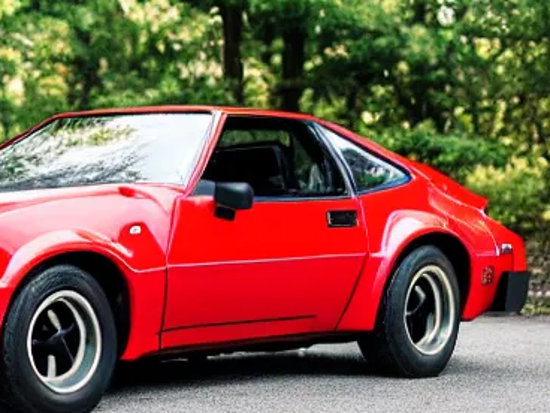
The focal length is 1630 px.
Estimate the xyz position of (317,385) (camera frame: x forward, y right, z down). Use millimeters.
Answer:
(8808, 227, 959)

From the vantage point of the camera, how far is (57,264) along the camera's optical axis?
7217 millimetres

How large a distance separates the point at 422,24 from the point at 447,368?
9.62m

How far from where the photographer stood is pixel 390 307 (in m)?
8.96

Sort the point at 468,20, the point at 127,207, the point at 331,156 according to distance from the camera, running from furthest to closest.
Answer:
the point at 468,20 → the point at 331,156 → the point at 127,207

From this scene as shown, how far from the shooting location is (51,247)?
706cm

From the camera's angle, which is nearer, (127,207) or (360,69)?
(127,207)

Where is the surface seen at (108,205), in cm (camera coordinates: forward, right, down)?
(754, -77, 0)

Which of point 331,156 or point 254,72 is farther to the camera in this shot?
point 254,72

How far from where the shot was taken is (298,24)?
737 inches

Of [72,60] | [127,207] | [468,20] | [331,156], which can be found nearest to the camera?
[127,207]

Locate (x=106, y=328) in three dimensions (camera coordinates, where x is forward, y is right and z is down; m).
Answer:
(7.32, -0.76, 0.55)

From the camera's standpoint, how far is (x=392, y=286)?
8970 mm

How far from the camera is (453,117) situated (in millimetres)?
20874

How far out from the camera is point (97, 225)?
739 cm

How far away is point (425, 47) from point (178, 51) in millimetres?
6684

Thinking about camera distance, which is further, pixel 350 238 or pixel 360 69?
pixel 360 69

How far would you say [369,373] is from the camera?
9.36 meters

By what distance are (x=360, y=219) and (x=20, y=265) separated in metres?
2.49

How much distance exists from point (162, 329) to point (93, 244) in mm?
677

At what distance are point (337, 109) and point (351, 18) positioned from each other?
12.9 ft

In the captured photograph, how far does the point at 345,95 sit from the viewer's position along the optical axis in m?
21.0

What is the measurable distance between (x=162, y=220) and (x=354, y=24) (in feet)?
35.9
